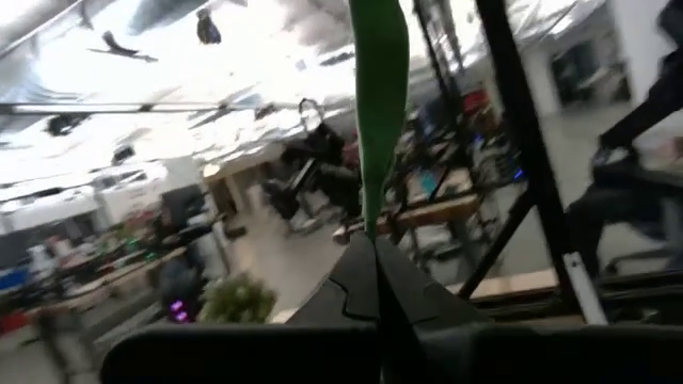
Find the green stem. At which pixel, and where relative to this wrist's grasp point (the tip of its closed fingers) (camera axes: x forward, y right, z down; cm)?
(379, 118), offset (-0.8, 0.0, -4.1)

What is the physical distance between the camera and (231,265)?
481.8cm

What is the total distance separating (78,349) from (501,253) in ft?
12.84

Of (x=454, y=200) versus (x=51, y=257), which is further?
(x=51, y=257)

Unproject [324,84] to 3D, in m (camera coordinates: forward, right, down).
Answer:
(4.984, -0.270, -1.587)

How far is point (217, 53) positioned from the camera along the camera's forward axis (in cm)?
402.3

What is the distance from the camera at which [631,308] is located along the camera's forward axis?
569 millimetres

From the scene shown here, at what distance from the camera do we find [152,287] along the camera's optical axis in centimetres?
368.6

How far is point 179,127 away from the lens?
184.65 inches

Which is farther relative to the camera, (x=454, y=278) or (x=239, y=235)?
(x=239, y=235)

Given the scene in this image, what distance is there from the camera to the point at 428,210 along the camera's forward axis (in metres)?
1.70

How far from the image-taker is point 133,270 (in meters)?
3.31

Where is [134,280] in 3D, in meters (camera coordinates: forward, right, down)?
(3.538, -2.155, 0.882)

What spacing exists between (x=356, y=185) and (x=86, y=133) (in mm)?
4724

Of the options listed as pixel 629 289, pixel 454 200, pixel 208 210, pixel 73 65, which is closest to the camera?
pixel 629 289

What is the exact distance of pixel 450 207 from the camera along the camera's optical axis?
1.62m

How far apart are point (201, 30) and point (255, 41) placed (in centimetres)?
72.3

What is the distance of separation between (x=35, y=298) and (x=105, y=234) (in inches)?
44.68
